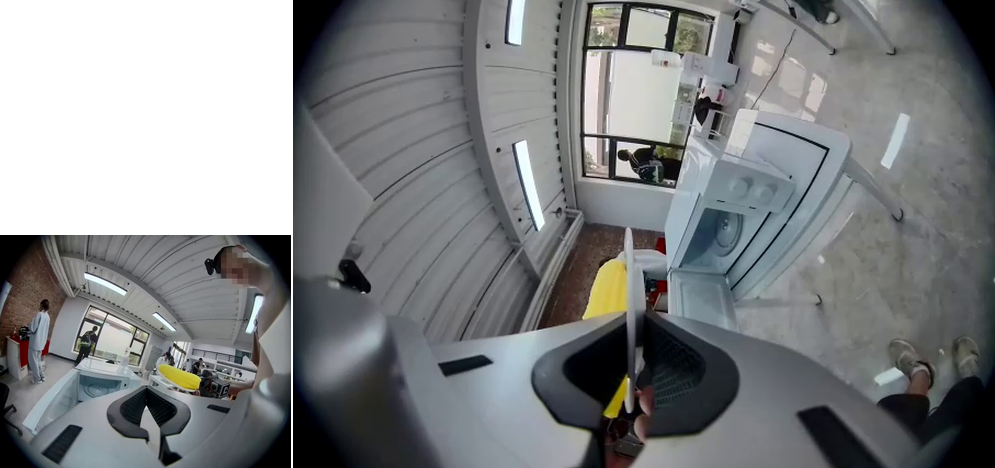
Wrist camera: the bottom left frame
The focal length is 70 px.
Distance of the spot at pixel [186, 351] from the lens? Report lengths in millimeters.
5848 mm

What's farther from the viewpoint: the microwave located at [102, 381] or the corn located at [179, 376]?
The microwave

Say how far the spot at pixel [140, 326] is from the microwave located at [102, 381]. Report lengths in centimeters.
366.1 cm

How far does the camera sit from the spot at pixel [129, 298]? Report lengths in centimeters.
207.2 cm

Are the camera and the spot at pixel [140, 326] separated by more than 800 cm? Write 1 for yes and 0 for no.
0

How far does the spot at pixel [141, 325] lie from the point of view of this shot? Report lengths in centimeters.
372.1 cm

